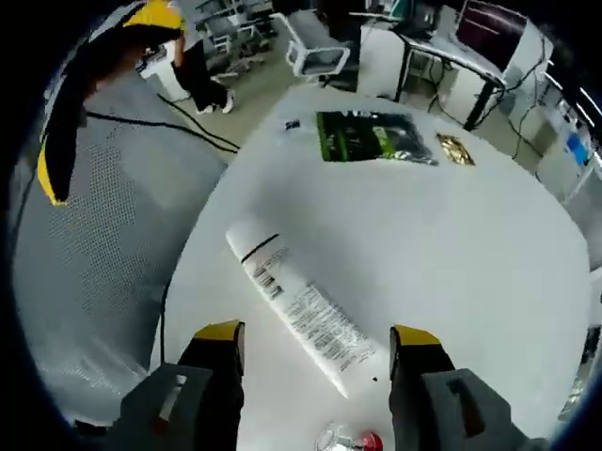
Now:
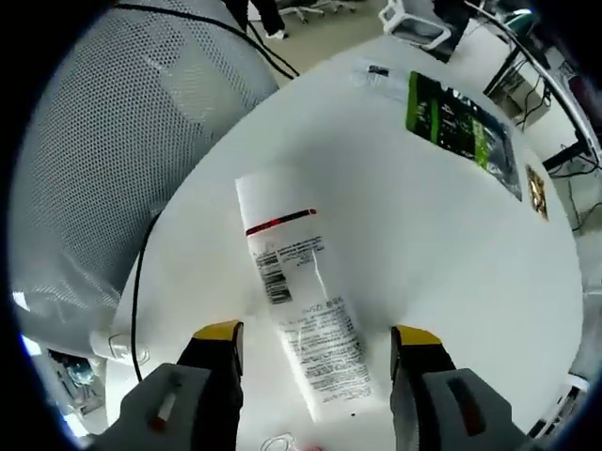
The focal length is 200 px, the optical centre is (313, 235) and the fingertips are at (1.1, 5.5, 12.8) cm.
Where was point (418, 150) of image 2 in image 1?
[336, 171]
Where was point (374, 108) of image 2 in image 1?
[298, 155]
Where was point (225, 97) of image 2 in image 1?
[192, 182]
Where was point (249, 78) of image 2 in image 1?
[205, 163]
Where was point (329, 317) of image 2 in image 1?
[312, 294]
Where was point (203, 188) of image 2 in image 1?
[201, 246]
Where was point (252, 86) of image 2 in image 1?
[209, 170]
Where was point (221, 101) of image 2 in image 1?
[190, 185]
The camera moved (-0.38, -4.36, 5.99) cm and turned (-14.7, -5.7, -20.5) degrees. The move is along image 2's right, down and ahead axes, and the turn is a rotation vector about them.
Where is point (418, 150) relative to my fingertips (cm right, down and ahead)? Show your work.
Match in image 1: (336, 171)
Lens distortion: too large to triangulate
Estimated depth ≈ 13.5 cm
Right of the camera ≈ 8.4 cm
Down from the camera ≈ -6.9 cm
From the fingertips = (right, down, depth) - fingertips = (8.4, -6.9, 13.5) - (1.1, 5.5, 12.8) = (7.3, -12.4, 0.7) cm
Between the fingers? no
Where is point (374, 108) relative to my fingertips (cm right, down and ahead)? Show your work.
Match in image 1: (298, 155)
Lens distortion: too large to triangulate
Estimated depth ≈ 14.2 cm
Right of the camera ≈ 5.3 cm
Down from the camera ≈ -11.1 cm
From the fingertips = (right, down, depth) - fingertips = (5.3, -11.1, 14.2) - (1.1, 5.5, 12.8) = (4.2, -16.6, 1.4) cm
Between the fingers? no
